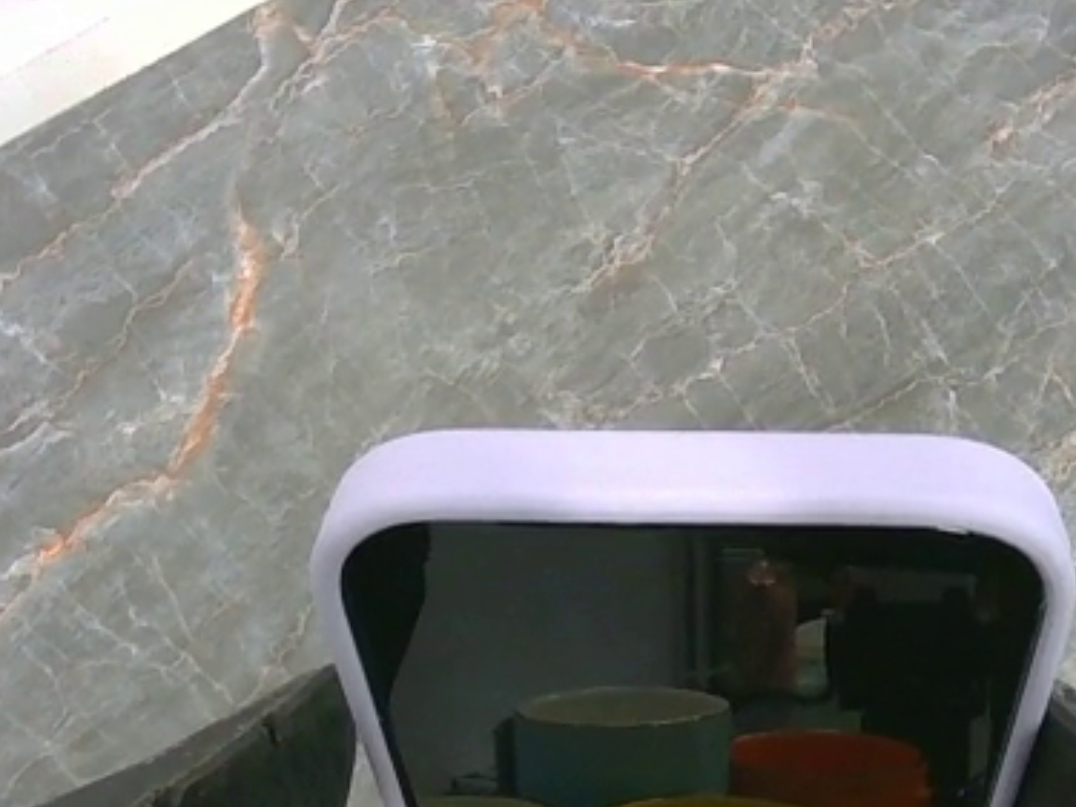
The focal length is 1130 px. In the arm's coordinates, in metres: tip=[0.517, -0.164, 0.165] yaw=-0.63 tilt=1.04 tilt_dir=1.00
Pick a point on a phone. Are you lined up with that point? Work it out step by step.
Phone: pixel (692, 776)
Where the gripper would land if it went straight down: (666, 691)
Gap right in the image: about 0.005 m
Gap up in the image: about -0.010 m
Image right, in the arm's axes = (cos(yaw), sin(yaw)) = (cos(-0.63), sin(-0.63)) = (0.808, -0.589)
Image up, in the arm's axes = (-sin(yaw), cos(yaw)) = (0.589, 0.808)
Move = gap right * image right + gap up * image up = 0.005 * (0.808, -0.589) + (-0.010) * (0.589, 0.808) = (-0.002, -0.011) m
Target = tip + move = (0.517, -0.164) + (-0.002, -0.011) = (0.515, -0.175) m
Length of the move = sqrt((-0.002)^2 + (-0.011)^2) = 0.011 m
Lined up (within 0.02 m)? 0.011 < 0.02, so yes
